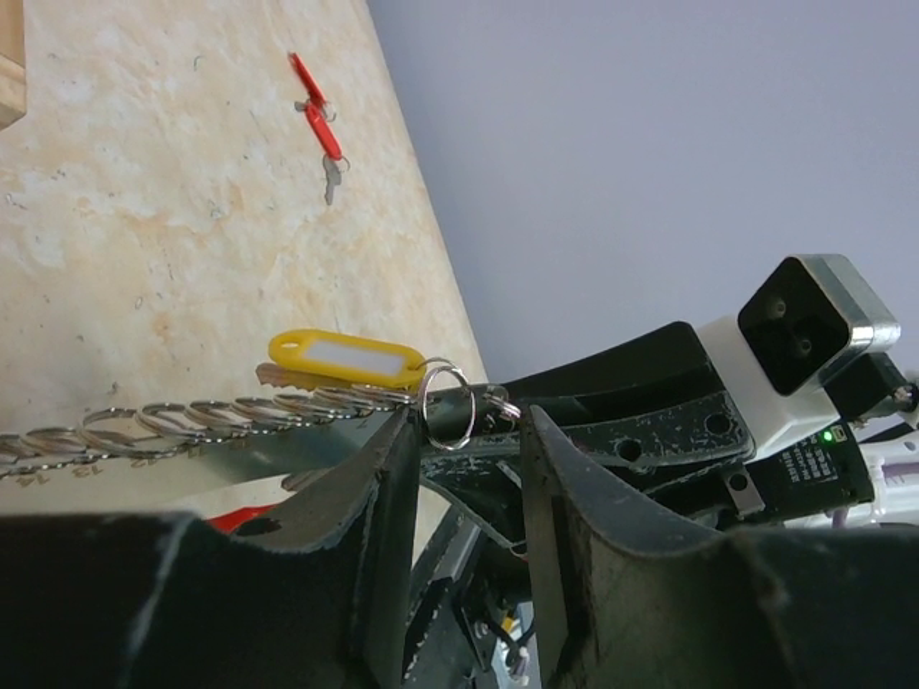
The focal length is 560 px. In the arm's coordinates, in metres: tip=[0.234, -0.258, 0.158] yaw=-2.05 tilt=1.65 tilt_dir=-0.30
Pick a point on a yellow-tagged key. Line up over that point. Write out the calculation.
Yellow-tagged key: pixel (320, 352)
Spot straight below the gripper: (79, 543)
Offset right in the picture ≈ -0.025 m (as if seen from straight overhead; perspective puts the point's pixel right of the landing spot)
Offset up in the picture ≈ 0.016 m
Picture right, in the arm's axes = (cos(yaw), sin(yaw)) = (cos(-2.05), sin(-2.05)) = (-0.461, -0.887)
Picture up, in the arm's axes = (-sin(yaw), cos(yaw)) = (0.887, -0.461)
Move = offset right × picture right + offset up × picture up = -0.025 × (-0.461, -0.887) + 0.016 × (0.887, -0.461) = (0.026, 0.015) m
Target = tip + move = (0.234, -0.258) + (0.026, 0.015) = (0.260, -0.243) m
Distance to move = √(0.026² + 0.015²) = 0.030 m
Lined up already (within 0.02 m)? 0.030 ≥ 0.02, so no
